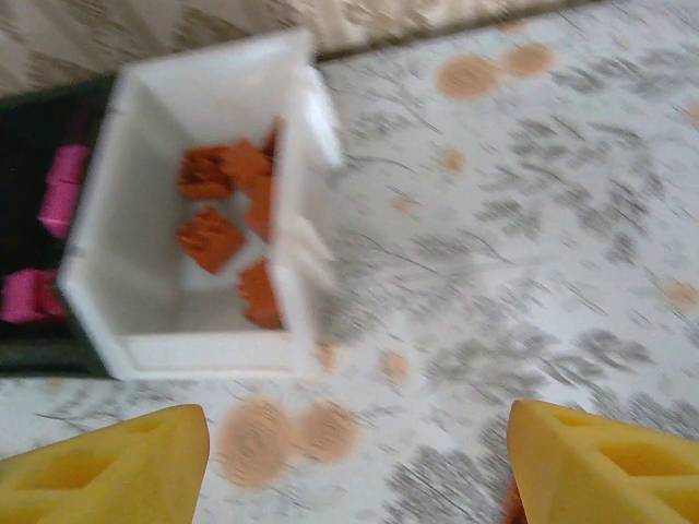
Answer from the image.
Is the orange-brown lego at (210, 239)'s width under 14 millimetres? Nope
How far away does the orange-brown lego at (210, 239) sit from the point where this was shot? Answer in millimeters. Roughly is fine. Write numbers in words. Two hundred sixty-four millimetres
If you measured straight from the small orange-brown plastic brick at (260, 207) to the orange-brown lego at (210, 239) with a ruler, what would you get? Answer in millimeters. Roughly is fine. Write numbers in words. Forty-one millimetres
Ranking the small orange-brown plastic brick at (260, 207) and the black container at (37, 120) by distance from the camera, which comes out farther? The black container
